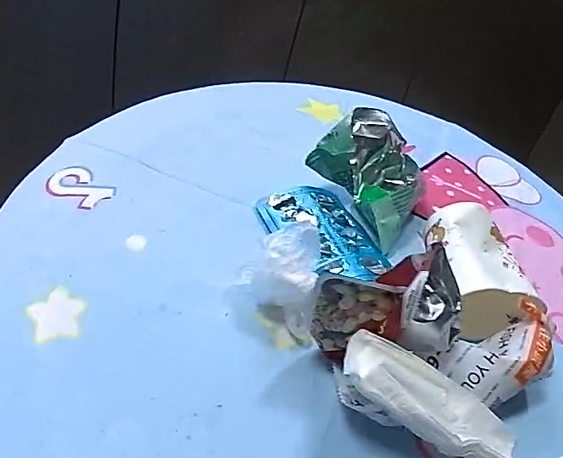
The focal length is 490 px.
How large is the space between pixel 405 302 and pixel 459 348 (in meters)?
0.055

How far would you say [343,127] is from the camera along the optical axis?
1.160 feet

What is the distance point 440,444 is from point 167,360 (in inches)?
5.70

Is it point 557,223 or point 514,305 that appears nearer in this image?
point 514,305

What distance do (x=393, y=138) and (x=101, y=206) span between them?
222 millimetres

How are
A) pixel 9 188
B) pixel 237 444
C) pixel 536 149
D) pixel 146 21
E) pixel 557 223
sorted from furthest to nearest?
pixel 536 149 > pixel 9 188 > pixel 146 21 > pixel 557 223 > pixel 237 444

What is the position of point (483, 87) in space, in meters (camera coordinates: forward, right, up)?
(1.238, 0.535, 0.413)

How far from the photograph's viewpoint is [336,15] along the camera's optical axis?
0.909 metres

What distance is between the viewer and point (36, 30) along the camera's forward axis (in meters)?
0.668

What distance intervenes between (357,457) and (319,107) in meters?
0.356

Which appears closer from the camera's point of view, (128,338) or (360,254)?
(128,338)

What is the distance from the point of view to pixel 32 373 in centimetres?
22.4

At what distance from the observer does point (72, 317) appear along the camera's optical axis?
0.255 m

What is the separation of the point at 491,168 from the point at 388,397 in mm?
344

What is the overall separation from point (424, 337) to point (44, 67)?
0.752 m

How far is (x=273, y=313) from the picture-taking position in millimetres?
283

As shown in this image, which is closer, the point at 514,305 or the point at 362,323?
the point at 362,323

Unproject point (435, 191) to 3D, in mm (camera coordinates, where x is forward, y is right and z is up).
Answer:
(415, 133, 36)

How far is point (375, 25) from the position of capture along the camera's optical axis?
0.964m

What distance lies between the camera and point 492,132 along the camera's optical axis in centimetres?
139.8

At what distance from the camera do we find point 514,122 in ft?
4.639

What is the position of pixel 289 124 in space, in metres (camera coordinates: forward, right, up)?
(0.452, 0.005, 0.098)

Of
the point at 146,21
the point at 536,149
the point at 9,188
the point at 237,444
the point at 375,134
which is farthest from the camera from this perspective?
the point at 536,149
